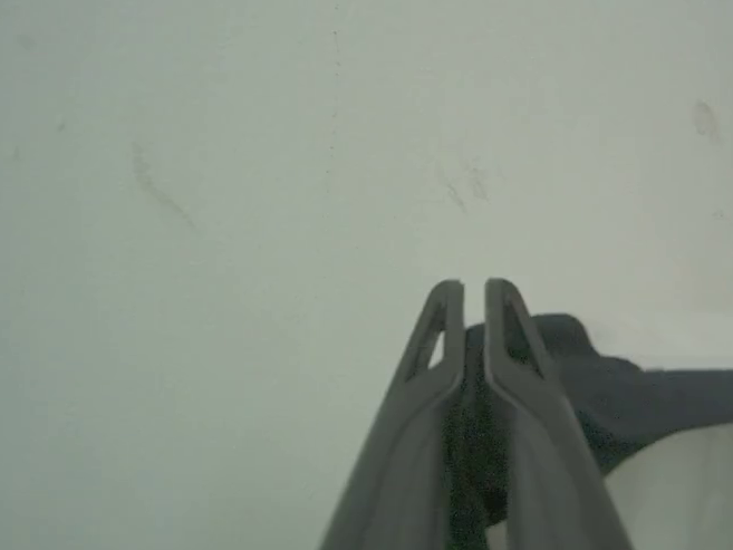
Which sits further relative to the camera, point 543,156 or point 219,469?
point 219,469

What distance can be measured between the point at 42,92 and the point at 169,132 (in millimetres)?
37

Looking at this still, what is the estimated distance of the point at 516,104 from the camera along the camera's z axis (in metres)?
0.18

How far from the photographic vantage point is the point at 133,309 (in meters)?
0.20

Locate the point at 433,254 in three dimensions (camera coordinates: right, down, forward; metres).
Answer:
(0.023, -0.007, 0.197)

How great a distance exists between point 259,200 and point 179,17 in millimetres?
61

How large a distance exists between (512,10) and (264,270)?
4.78 inches

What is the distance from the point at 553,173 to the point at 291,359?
0.11 metres

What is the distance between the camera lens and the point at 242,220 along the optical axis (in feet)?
0.64

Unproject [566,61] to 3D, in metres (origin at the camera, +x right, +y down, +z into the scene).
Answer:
(0.068, -0.074, 0.176)

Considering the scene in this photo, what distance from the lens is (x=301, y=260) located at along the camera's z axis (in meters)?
0.20

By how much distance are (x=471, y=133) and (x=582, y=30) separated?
2.10 inches

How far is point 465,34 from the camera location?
0.574 feet

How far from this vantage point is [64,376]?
0.690 ft

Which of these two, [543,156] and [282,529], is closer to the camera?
[543,156]

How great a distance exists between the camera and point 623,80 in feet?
0.58

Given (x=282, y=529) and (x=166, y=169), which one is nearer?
(x=166, y=169)

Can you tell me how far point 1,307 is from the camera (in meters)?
0.20

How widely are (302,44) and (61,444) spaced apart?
0.16 m

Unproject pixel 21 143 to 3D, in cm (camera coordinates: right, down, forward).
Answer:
(-10.4, -4.1, 18.8)

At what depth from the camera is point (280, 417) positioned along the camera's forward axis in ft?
0.70
